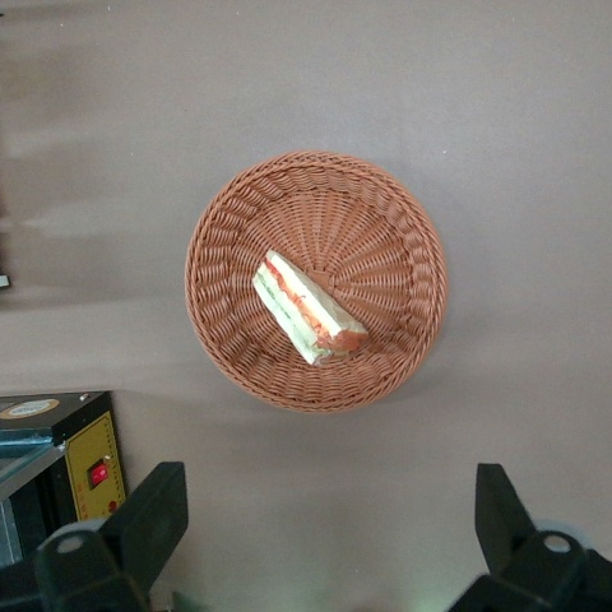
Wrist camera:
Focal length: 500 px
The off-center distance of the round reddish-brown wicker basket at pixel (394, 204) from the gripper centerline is 39 mm right.
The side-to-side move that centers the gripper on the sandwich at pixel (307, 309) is 52 mm left.
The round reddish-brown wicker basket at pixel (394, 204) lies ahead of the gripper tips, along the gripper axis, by 407 mm.
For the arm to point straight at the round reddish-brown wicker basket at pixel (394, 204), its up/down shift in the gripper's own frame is 106 mm up.
